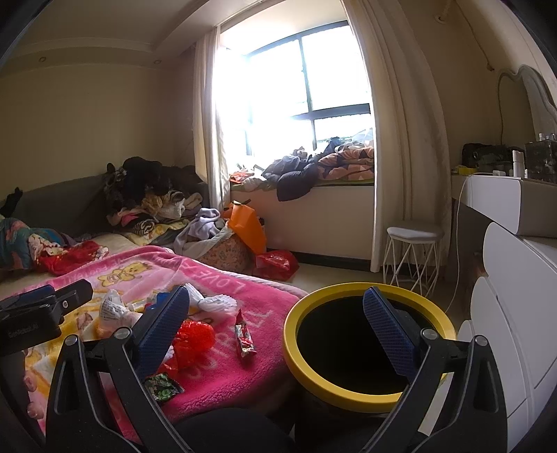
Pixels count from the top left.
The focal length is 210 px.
Q1. How far is point 104,274 from where the picture was taken? Tell me briefly.
A1. Seen from the camera, point 104,274 lies at a depth of 0.59 metres.

Q2. what is distance of point 213,102 to the camera
Tell me briefly.
A2. From where the picture was taken, point 213,102 is about 1.76 metres away.

Q3. Which has the lower depth value, point 284,174 or point 373,184? Tell me briefly.
A3. Point 284,174 and point 373,184 differ in depth, and the closer of them is point 373,184.

